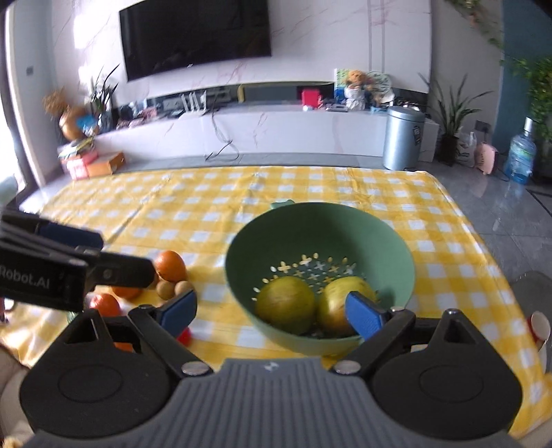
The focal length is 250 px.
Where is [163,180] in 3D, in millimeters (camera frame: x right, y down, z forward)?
(-278, -133, 615)

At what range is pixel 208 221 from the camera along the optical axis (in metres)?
0.46

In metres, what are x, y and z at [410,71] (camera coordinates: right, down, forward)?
(1.035, -1.204, 1.463)

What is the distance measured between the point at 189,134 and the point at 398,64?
166.3 cm

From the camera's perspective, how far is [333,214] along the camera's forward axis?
0.33m

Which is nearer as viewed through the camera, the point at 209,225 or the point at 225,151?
the point at 209,225

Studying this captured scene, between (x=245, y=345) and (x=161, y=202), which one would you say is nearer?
(x=245, y=345)

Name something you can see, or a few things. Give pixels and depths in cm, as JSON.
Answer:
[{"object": "checked cloth", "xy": [193, 196], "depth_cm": 53.5}, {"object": "green colander", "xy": [396, 237], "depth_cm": 27.5}]

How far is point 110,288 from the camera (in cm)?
33.6

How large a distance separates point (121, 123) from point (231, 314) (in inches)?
91.41

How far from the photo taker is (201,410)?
1.61 inches

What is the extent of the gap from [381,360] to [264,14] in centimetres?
194.7

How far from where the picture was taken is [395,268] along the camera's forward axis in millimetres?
271

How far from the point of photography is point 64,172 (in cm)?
204.2

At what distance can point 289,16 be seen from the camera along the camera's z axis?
1.34 m

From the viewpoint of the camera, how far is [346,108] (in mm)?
1608

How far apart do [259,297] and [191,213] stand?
28.6cm

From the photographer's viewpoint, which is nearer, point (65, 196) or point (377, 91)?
point (65, 196)
